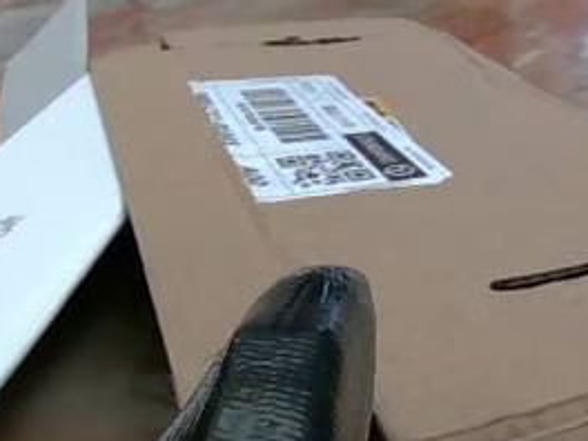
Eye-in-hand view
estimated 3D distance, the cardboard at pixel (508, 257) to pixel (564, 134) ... 7.8 cm.
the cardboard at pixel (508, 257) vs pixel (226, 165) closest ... The cardboard at pixel (508, 257).
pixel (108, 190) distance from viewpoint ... 24.7 cm.
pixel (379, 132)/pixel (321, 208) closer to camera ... Pixel (321, 208).
